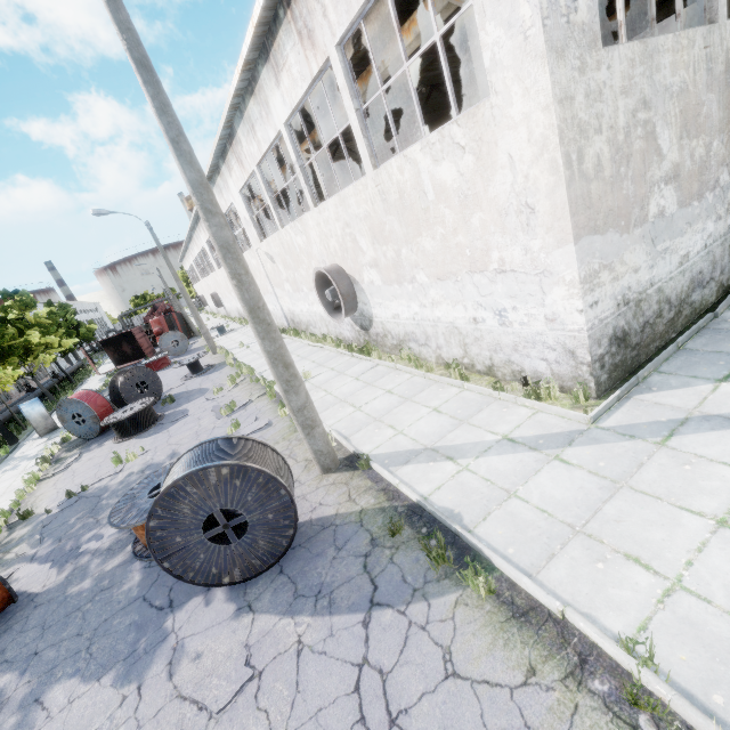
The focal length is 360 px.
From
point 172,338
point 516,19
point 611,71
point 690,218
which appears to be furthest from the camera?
point 172,338

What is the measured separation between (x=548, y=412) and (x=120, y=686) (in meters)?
7.72

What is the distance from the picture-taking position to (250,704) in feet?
13.3

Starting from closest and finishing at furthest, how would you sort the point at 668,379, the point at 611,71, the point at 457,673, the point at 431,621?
the point at 457,673
the point at 431,621
the point at 611,71
the point at 668,379

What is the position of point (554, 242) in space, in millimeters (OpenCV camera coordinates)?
(3112, -2009, 5980)

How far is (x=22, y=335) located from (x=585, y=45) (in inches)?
1441

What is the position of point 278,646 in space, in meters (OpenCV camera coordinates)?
(-1.07, 3.50, 4.54)

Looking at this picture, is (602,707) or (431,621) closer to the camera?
(602,707)

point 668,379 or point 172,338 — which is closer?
point 668,379

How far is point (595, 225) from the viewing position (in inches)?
233

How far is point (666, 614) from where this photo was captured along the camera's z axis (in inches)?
138

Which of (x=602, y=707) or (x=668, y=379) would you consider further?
(x=668, y=379)

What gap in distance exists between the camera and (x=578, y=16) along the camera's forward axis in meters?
5.07

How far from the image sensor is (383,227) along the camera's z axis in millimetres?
9727

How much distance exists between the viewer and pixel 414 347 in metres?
11.2

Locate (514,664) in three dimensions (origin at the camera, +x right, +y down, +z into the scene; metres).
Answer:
(1.46, 2.91, 3.55)

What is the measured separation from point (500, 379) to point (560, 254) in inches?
133

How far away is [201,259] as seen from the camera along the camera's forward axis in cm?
4322

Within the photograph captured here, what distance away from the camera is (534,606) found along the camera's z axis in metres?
3.96

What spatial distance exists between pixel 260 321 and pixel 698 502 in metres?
6.66

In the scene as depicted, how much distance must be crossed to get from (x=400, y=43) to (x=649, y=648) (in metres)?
9.43

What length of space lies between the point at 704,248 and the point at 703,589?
744cm

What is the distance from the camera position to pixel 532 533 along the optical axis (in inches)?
187
